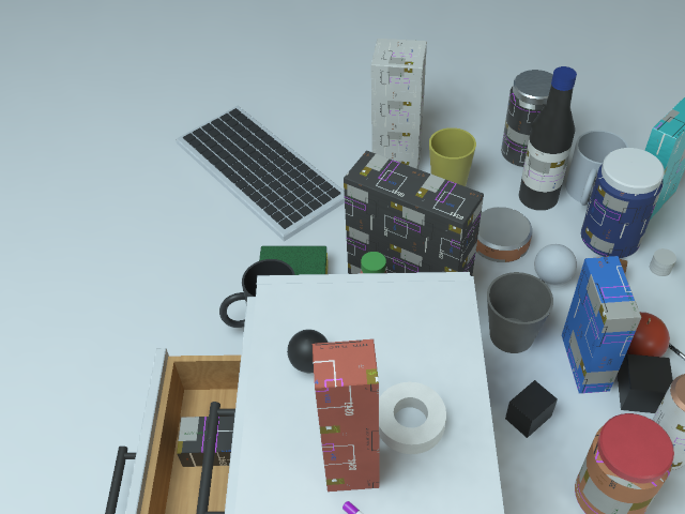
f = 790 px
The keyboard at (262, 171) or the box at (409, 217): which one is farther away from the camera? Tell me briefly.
The keyboard.
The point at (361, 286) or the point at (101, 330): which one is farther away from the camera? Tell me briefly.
The point at (101, 330).
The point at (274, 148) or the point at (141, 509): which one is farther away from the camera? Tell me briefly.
The point at (274, 148).
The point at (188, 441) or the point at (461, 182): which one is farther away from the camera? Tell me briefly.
The point at (461, 182).
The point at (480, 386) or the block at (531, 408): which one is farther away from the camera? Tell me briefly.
The block at (531, 408).
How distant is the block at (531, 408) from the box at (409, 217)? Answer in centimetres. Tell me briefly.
roughly 26.9 cm
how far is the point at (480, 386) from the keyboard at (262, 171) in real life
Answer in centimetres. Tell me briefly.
Close to 61.3 cm.
